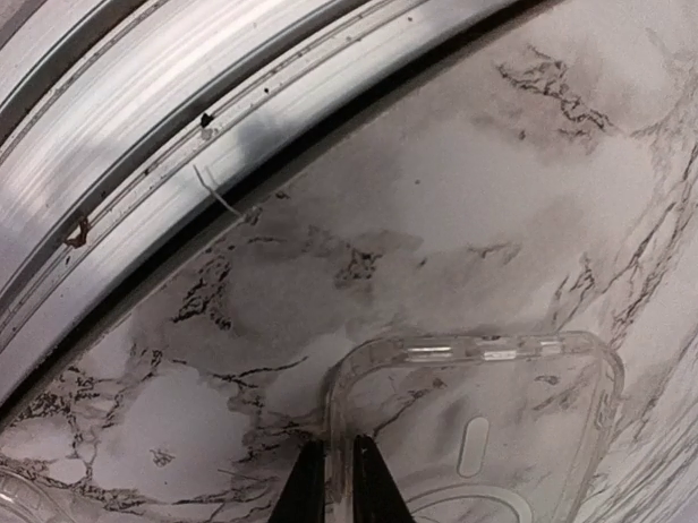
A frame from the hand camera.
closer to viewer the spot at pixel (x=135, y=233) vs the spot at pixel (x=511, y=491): the spot at pixel (x=135, y=233)
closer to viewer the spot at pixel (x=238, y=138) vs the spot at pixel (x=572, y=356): the spot at pixel (x=238, y=138)
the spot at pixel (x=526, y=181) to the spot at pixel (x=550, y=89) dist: 2.4cm
